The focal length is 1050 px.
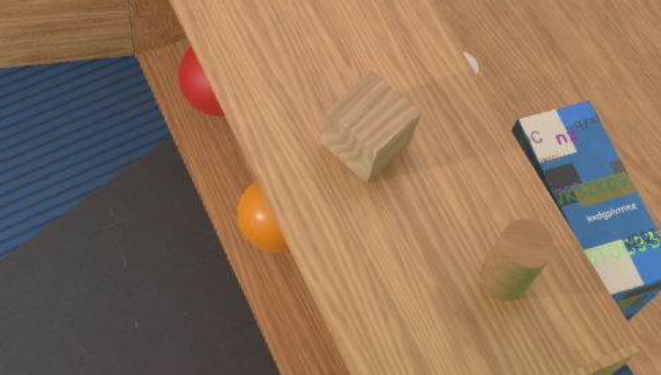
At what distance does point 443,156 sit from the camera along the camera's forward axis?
75.4 cm

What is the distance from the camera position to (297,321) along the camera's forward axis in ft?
3.047

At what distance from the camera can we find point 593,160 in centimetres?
78.9

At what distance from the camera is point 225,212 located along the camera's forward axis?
968 mm

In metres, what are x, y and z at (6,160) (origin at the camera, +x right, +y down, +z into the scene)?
(-0.307, -0.026, 0.976)

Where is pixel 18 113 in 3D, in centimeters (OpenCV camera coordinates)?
(-30.2, -7.1, 99.9)

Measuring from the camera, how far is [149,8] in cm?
97.8

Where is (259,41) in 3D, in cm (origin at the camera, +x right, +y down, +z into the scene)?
(-5.3, -10.9, 78.1)

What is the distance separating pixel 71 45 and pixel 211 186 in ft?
0.645

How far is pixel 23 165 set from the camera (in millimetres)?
975

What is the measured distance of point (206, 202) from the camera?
971 millimetres

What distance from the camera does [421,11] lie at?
809 mm

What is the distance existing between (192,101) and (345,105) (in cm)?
30.0

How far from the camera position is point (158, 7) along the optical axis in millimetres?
983

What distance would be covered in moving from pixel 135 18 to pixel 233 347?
1.058ft
